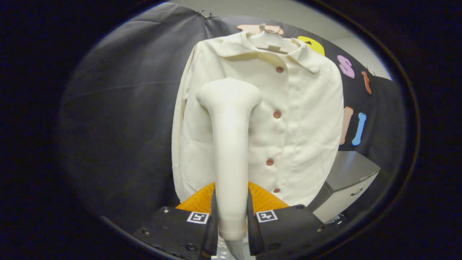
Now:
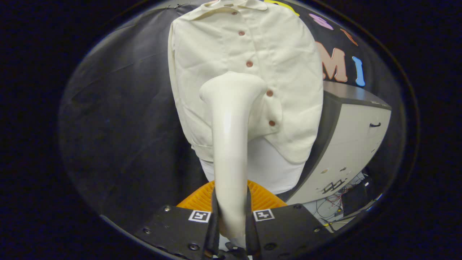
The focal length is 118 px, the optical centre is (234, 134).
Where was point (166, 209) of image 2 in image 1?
on the gripper
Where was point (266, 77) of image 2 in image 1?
[279, 175]
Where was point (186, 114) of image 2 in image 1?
[183, 184]
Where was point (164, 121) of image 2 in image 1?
[154, 168]
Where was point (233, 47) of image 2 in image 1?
[259, 133]
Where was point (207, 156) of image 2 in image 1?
hidden
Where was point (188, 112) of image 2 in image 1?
[186, 183]
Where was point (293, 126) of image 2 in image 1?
hidden
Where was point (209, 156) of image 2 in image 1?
hidden
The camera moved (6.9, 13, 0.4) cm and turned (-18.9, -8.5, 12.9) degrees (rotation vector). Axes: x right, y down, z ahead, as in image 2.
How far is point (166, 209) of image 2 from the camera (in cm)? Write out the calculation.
Match in image 1: it moves with the camera, so can't triangulate
Estimated depth ≈ 6.1 cm
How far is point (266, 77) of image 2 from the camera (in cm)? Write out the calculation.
Match in image 1: (279, 175)
Lens distortion: too large to triangulate
Estimated depth ≈ 20.7 cm
